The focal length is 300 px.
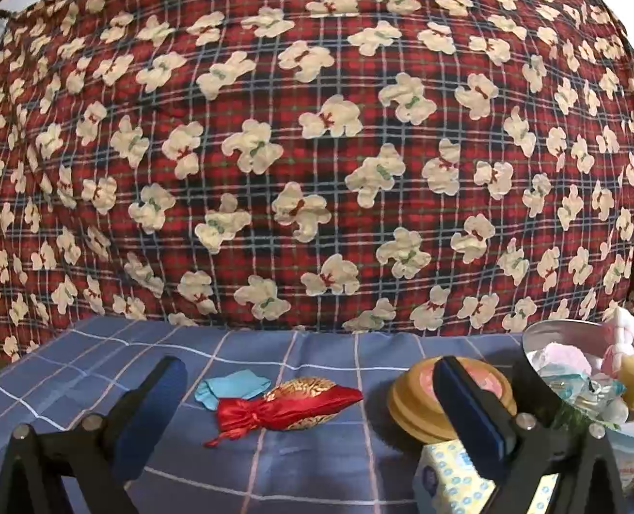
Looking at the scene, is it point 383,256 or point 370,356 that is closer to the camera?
point 370,356

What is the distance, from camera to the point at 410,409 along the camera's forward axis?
202mm

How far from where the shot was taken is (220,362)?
32.8cm

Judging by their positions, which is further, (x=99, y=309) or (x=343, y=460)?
(x=99, y=309)

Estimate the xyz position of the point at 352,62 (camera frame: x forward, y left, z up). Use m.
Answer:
(0.328, -0.048, 0.257)

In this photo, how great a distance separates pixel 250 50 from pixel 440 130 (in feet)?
0.917

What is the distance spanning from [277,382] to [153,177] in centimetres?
31.3

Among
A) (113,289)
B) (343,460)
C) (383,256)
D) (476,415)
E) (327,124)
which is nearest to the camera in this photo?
(476,415)

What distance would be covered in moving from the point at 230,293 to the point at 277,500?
0.292 m

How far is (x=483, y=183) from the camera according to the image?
14.45 inches

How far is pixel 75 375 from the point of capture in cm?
24.4

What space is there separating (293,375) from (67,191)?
0.462m

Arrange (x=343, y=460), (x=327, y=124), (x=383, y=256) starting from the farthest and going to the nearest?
(x=383, y=256)
(x=327, y=124)
(x=343, y=460)

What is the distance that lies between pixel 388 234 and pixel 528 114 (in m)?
0.321

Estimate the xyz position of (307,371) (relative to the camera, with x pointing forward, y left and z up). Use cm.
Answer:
(32.2, 1.0, -13.1)

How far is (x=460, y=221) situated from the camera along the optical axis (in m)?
0.380

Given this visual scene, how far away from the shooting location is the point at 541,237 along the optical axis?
0.396 m

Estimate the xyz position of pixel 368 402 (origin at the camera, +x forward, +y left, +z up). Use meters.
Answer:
(0.267, -0.052, -0.145)

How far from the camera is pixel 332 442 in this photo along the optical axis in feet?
0.696

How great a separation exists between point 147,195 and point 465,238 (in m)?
0.453

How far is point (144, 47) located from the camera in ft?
1.065

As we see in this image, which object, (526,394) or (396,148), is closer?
(526,394)

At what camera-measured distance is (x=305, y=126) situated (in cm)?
34.3
